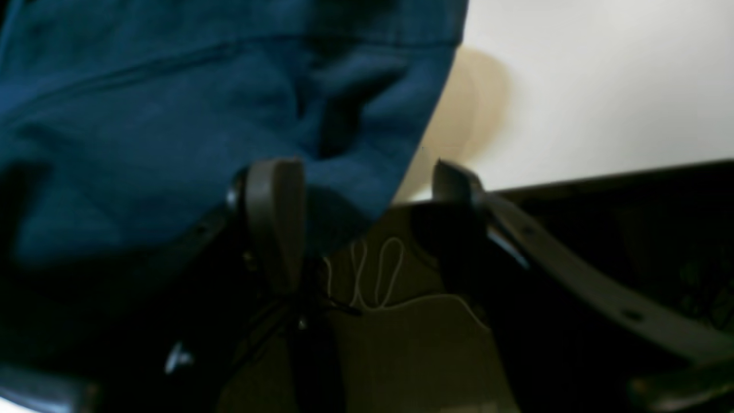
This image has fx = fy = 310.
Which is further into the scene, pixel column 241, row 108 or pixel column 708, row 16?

pixel column 708, row 16

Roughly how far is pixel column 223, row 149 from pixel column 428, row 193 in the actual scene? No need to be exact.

roughly 8 cm

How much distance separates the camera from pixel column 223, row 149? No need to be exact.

roughly 12 cm

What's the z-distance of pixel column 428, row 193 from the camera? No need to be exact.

roughly 12 cm

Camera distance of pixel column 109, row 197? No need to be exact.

roughly 11 cm

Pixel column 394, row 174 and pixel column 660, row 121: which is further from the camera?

pixel column 660, row 121

